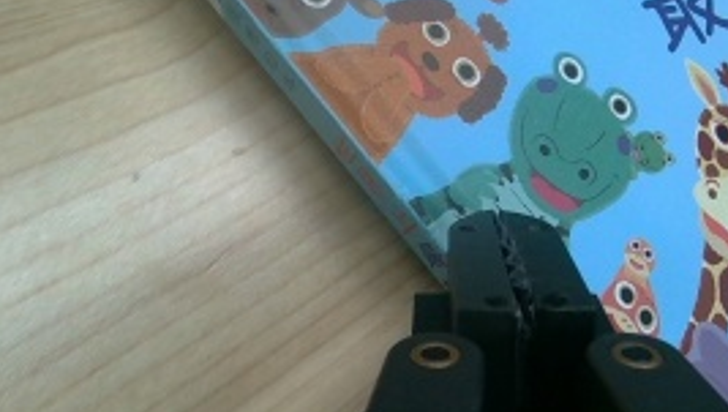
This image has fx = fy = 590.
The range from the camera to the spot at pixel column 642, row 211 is 15 cm.
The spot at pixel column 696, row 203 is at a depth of 16 cm.
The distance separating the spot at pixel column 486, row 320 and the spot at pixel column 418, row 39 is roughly 8 cm.
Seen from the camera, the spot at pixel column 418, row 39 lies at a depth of 13 cm.
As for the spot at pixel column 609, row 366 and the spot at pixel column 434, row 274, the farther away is the spot at pixel column 434, row 274.
